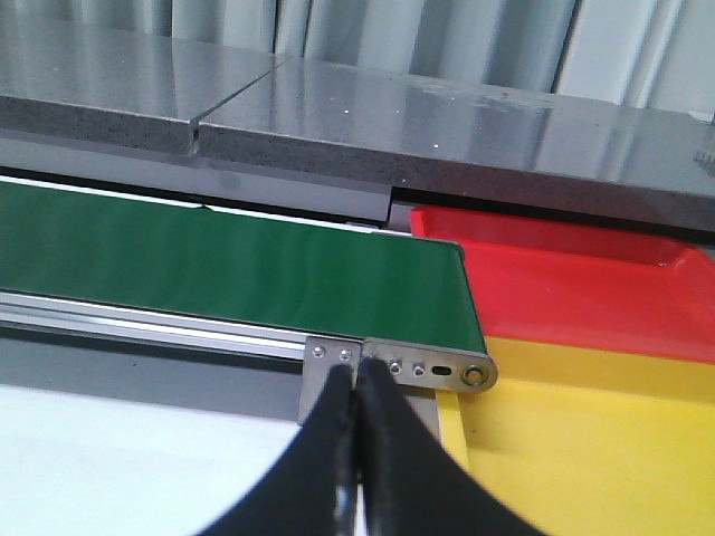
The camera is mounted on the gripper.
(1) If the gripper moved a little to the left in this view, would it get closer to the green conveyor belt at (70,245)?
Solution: Yes.
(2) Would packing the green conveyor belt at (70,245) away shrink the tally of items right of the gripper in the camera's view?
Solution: No.
